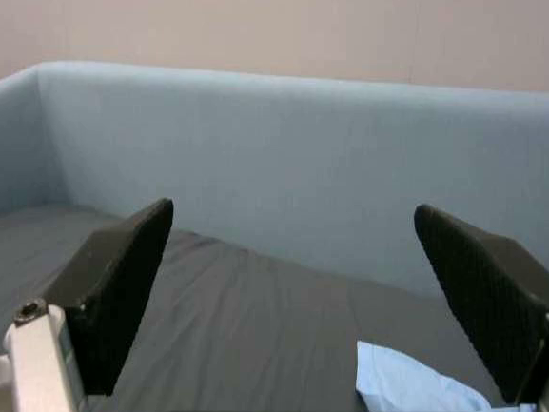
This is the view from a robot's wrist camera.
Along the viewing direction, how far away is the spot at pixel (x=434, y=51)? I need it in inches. 31.2 inches
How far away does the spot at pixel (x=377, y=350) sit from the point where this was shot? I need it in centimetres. 48.2 centimetres
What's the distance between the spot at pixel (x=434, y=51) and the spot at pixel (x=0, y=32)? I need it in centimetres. 149.9 centimetres
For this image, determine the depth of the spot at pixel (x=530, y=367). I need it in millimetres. 77 millimetres
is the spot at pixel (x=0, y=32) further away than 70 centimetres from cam yes
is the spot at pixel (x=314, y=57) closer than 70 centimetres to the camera no
